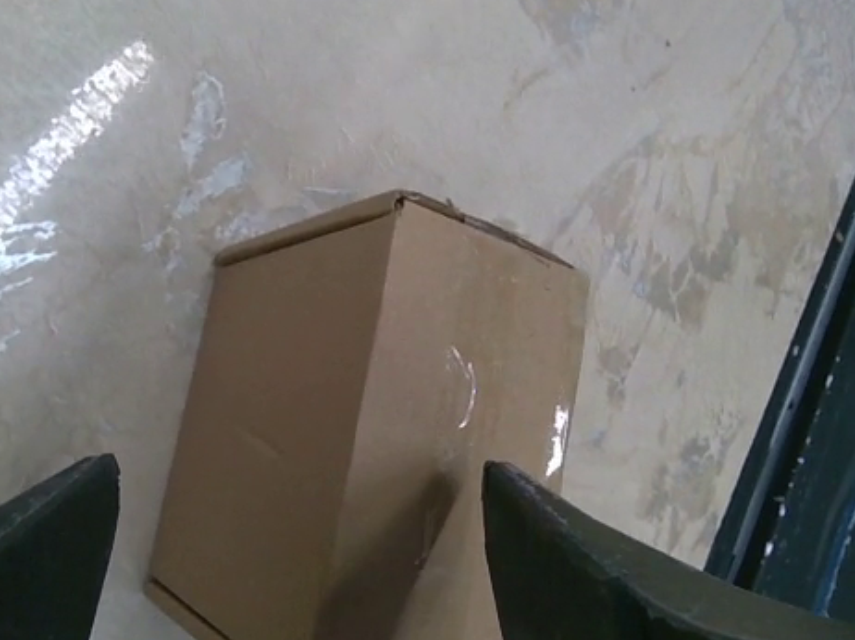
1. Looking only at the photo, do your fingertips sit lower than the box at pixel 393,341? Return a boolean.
true
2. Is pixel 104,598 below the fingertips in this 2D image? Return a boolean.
true
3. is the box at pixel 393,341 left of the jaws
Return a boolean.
false
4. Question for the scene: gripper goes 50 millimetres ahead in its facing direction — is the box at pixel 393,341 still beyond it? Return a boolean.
false
